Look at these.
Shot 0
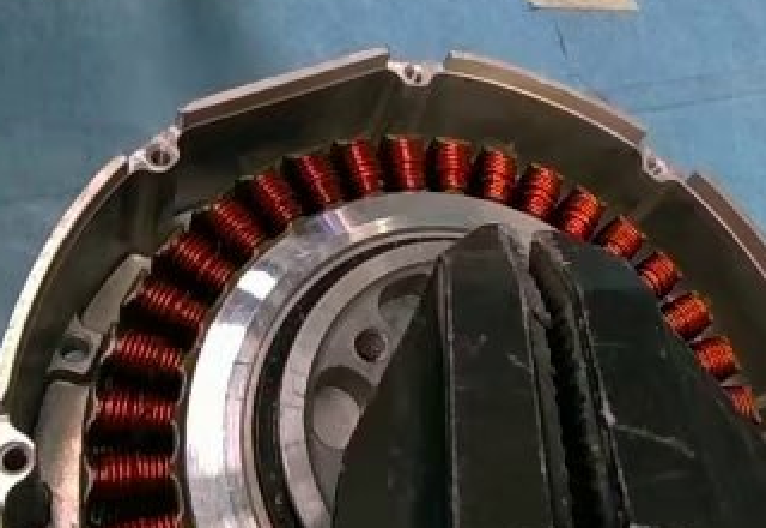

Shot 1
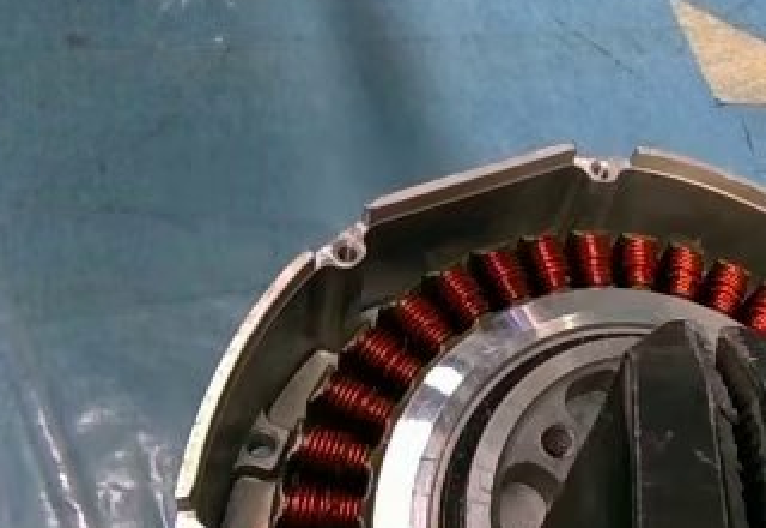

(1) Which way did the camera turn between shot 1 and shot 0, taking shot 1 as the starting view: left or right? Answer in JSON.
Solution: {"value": "right"}
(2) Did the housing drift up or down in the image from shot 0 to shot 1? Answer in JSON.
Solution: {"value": "down"}
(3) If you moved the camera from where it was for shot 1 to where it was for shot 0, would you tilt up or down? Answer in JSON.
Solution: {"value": "down"}
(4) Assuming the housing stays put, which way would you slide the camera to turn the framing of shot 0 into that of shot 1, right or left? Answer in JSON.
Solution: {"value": "left"}
